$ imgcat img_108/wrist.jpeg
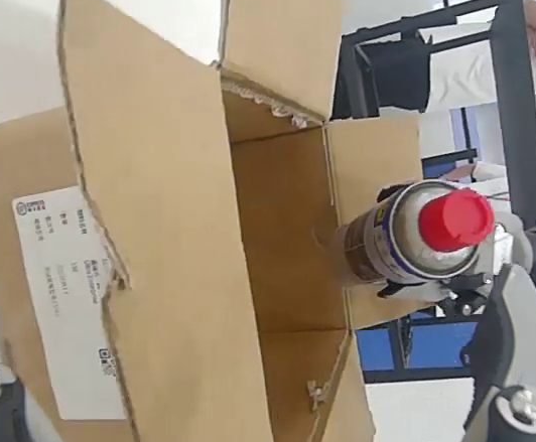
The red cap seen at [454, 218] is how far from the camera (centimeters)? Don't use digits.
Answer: twenty-seven centimetres
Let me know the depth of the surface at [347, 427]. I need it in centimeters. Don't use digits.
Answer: thirty-nine centimetres
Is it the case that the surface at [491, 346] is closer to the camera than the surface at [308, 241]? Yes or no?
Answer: yes
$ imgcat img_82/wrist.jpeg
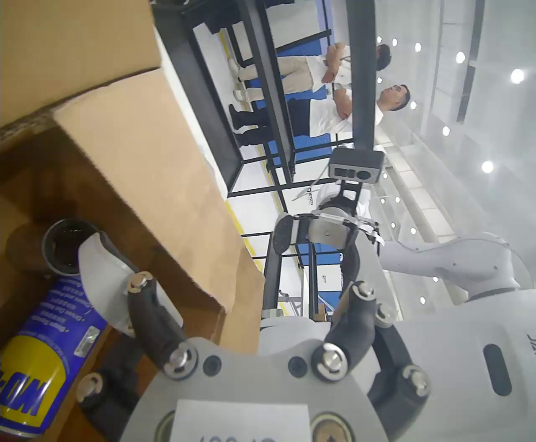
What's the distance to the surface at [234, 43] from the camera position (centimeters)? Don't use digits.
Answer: two hundred twenty-four centimetres
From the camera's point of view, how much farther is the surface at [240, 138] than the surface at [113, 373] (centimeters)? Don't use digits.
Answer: two hundred two centimetres
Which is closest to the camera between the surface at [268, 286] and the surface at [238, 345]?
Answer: the surface at [238, 345]
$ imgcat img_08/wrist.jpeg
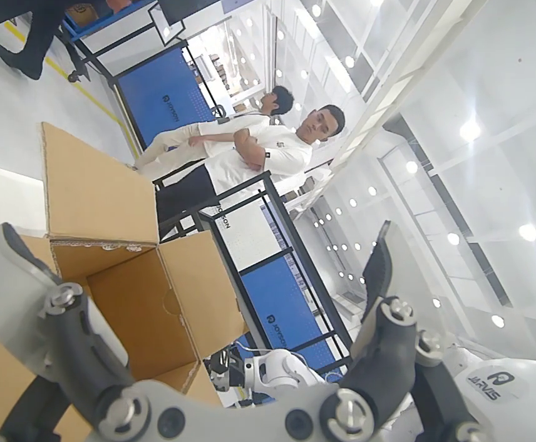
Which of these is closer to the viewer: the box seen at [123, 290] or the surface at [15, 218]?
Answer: the surface at [15, 218]
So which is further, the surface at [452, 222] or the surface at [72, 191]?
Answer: the surface at [452, 222]
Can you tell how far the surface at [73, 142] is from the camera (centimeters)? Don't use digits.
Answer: thirty-one centimetres
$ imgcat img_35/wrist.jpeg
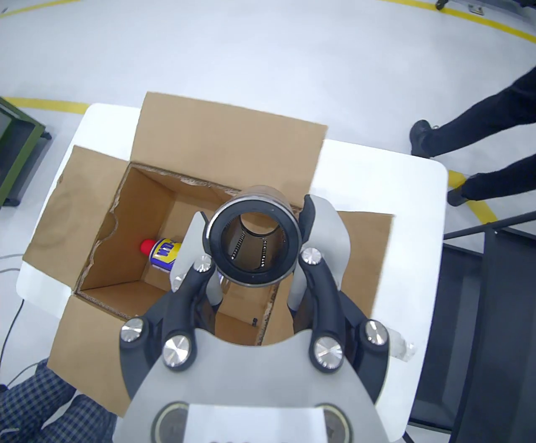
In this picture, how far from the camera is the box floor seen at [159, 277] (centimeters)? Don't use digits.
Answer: forty-four centimetres
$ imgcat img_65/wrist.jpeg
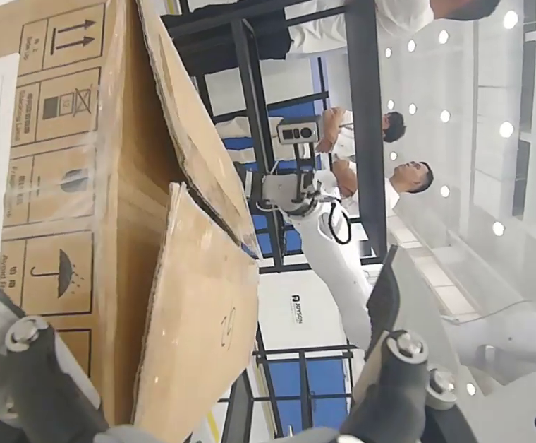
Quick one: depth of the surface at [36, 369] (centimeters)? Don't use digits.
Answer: seven centimetres
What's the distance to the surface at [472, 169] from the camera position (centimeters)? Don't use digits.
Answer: six hundred eleven centimetres
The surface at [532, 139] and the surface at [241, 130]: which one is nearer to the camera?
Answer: the surface at [241, 130]
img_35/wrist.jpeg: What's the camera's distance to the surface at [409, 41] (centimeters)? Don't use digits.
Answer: one hundred twenty-five centimetres
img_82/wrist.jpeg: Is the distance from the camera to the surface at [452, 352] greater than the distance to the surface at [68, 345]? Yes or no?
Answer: yes
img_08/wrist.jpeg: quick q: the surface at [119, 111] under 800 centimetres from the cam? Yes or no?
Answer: yes
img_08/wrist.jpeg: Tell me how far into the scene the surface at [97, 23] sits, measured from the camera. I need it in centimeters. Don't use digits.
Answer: two hundred fifty-three centimetres
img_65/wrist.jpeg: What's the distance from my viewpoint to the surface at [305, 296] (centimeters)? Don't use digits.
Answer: three hundred sixty centimetres
